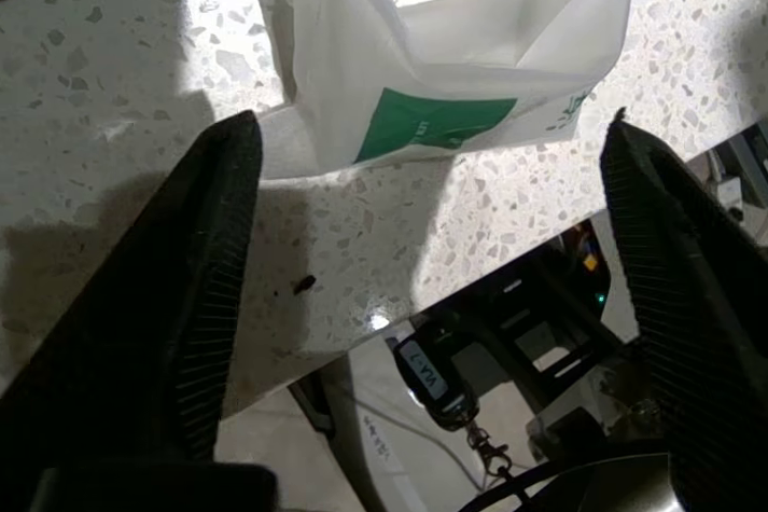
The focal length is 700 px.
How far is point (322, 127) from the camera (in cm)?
15.3
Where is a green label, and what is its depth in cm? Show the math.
Pixel: (410, 121)
Endpoints: (368, 126), (513, 106)
Size in pixels = √((513 - 368)² + (126 - 106)²) = 146 px
Actual size ≈ 2.9 cm
Depth = focal length × actual size / size in pixels = 700 × 2.9 / 146 = 13.9 cm
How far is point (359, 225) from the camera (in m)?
0.181
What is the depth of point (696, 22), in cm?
19.8
